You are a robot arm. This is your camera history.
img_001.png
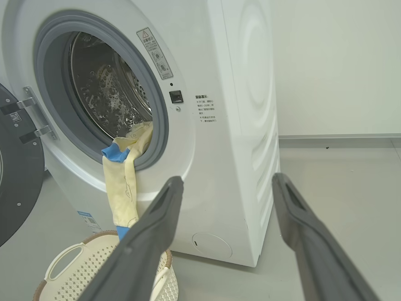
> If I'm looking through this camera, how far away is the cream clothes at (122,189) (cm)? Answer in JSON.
{"answer_cm": 57.1}
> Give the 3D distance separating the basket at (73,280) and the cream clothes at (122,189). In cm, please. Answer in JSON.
{"answer_cm": 24.7}
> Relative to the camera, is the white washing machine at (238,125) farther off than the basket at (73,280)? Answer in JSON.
{"answer": false}
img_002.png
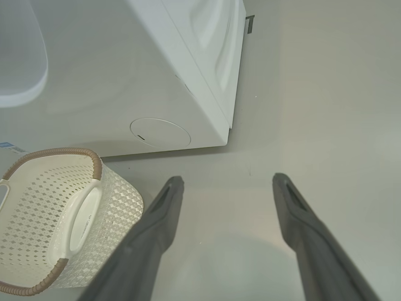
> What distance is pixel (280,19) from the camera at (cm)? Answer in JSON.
{"answer_cm": 56.1}
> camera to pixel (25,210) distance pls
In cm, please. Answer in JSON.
{"answer_cm": 48.7}
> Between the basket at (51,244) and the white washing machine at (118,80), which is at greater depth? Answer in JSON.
{"answer": "basket"}
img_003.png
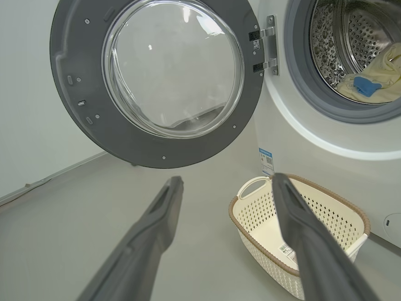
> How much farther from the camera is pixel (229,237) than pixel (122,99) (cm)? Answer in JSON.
{"answer_cm": 17.6}
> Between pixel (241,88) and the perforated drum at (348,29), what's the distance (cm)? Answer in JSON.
{"answer_cm": 35.5}
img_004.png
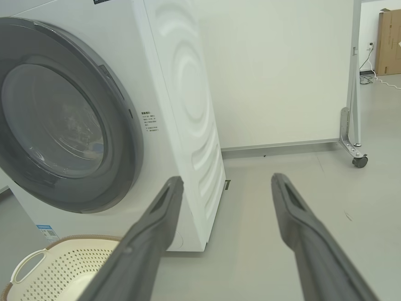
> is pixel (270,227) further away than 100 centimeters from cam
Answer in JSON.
{"answer": false}
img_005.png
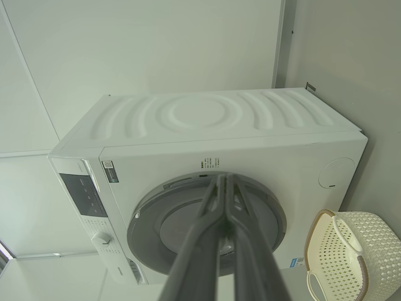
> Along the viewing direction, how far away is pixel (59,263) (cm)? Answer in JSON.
{"answer_cm": 160.4}
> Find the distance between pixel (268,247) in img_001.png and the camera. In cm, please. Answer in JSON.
{"answer_cm": 60.0}
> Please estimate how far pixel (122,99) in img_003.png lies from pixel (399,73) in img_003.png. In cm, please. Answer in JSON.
{"answer_cm": 60.2}
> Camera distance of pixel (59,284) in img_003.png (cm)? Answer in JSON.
{"answer_cm": 64.0}
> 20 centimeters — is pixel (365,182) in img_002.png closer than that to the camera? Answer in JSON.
{"answer": false}
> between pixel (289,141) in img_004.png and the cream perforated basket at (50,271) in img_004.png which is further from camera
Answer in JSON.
{"answer": "pixel (289,141) in img_004.png"}
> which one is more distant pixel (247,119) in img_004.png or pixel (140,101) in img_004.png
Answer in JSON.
{"answer": "pixel (247,119) in img_004.png"}
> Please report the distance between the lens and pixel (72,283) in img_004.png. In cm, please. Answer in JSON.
{"answer_cm": 65.0}
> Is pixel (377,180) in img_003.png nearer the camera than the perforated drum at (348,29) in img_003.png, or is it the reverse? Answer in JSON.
{"answer": "pixel (377,180) in img_003.png"}
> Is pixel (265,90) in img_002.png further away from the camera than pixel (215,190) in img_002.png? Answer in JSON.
{"answer": true}
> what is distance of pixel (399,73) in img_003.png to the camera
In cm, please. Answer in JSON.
{"answer_cm": 45.3}
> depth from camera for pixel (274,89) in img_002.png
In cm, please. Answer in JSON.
{"answer_cm": 45.4}
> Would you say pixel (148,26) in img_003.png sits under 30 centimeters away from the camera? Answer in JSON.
{"answer": false}
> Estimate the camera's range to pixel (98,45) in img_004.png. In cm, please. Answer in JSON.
{"answer_cm": 42.7}
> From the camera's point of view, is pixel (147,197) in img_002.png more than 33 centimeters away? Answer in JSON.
{"answer": true}
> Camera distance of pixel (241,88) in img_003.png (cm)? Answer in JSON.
{"answer_cm": 52.0}
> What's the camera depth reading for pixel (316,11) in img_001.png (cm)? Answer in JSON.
{"answer_cm": 71.7}
